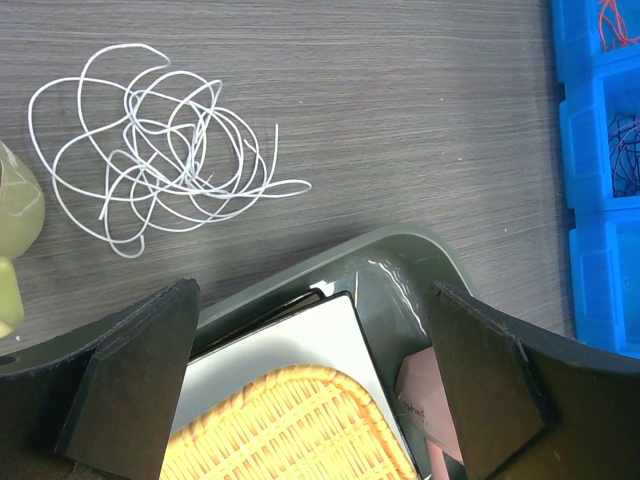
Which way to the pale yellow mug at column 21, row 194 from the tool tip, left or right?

Left for the pale yellow mug at column 21, row 194.

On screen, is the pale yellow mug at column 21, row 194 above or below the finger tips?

The pale yellow mug at column 21, row 194 appears above the finger tips in the picture.

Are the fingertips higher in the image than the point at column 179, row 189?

No.

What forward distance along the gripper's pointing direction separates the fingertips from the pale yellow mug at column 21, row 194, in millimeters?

66 millimeters ahead.

